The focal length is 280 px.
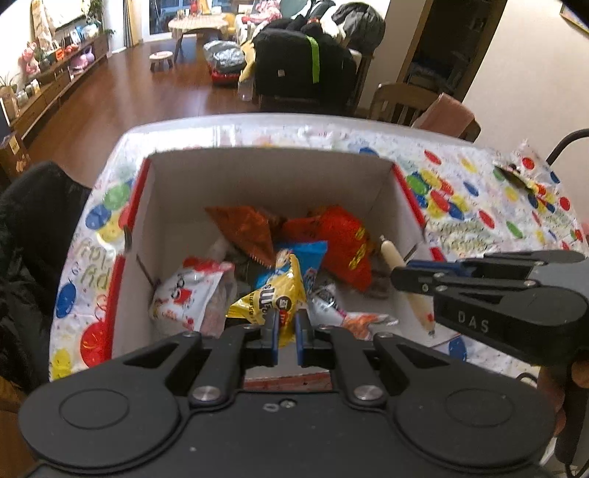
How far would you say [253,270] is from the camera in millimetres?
261

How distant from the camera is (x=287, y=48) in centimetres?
139.9

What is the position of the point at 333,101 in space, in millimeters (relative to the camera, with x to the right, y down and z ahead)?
(316, -1080, 1762)

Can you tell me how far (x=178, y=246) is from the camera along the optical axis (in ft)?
1.010

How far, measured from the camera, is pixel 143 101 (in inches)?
73.94

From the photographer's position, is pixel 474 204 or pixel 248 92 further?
pixel 248 92

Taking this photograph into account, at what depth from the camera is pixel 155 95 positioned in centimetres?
195.0

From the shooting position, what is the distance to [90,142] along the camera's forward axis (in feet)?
4.955

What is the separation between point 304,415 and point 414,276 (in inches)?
5.82

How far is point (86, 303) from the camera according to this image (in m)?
0.245

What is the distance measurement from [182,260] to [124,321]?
0.132m

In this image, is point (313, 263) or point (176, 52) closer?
point (313, 263)

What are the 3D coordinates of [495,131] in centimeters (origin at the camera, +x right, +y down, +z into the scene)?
(91.5, -53.2, 87.8)

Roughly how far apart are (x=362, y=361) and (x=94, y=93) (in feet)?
10.663

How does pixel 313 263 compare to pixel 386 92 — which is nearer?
pixel 313 263

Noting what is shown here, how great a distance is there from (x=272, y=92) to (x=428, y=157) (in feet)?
4.809

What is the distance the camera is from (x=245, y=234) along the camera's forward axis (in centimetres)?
25.8

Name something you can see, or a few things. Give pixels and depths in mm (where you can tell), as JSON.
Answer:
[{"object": "blue packet", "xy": [304, 257]}, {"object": "open cardboard box", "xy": [268, 172], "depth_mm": 291}, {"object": "white-and-red packet", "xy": [187, 294], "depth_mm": 229}, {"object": "yellow candy packet", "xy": [274, 300], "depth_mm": 151}, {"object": "brown-orange bag", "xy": [245, 229], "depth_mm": 258}, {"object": "red chip bag", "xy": [342, 246], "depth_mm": 273}]
